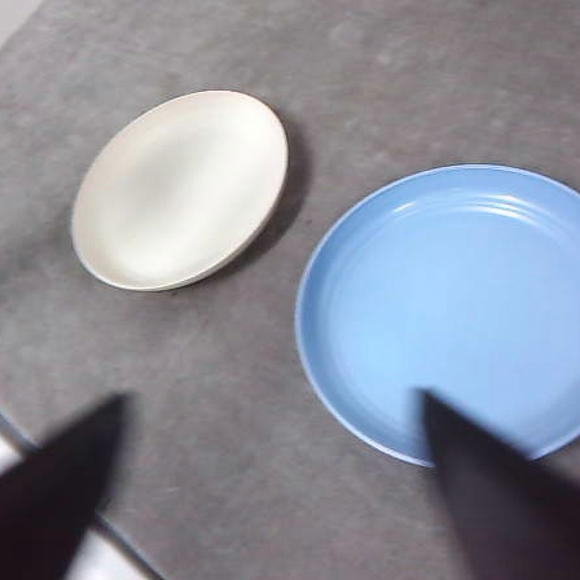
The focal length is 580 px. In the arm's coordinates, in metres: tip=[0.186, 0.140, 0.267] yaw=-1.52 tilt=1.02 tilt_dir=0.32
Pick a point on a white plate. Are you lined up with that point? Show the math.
White plate: pixel (183, 189)
Spot straight below the gripper: (454, 564)
Offset right in the image ≈ -0.180 m
Offset up in the image ≈ 0.300 m
Image right, in the arm's axes = (cos(yaw), sin(yaw)) = (cos(-1.52), sin(-1.52)) = (0.051, -0.999)
Image up, in the arm's axes = (-sin(yaw), cos(yaw)) = (0.999, 0.051)
Move = offset right × image right + offset up × image up = -0.180 × (0.051, -0.999) + 0.300 × (0.999, 0.051) = (0.291, 0.195) m
Goal = tip + move = (0.186, 0.140) + (0.291, 0.195) = (0.477, 0.335) m
Distance to move = √(0.291² + 0.195²) = 0.350 m
Lined up (within 0.02 m)? 0.350 ≥ 0.02, so no
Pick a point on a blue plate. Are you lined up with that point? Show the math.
Blue plate: pixel (473, 307)
Spot straight below the gripper: (454, 564)
Offset right in the image ≈ 0.037 m
Offset up in the image ≈ 0.141 m
Image right, in the arm's axes = (cos(yaw), sin(yaw)) = (cos(-1.52), sin(-1.52)) = (0.051, -0.999)
Image up, in the arm's axes = (-sin(yaw), cos(yaw)) = (0.999, 0.051)
Move = offset right × image right + offset up × image up = 0.037 × (0.051, -0.999) + 0.141 × (0.999, 0.051) = (0.143, -0.030) m
Goal = tip + move = (0.186, 0.140) + (0.143, -0.030) = (0.329, 0.110) m
Distance to move = √(0.143² + (-0.030)²) = 0.146 m
Lined up (within 0.02 m)? 0.146 ≥ 0.02, so no
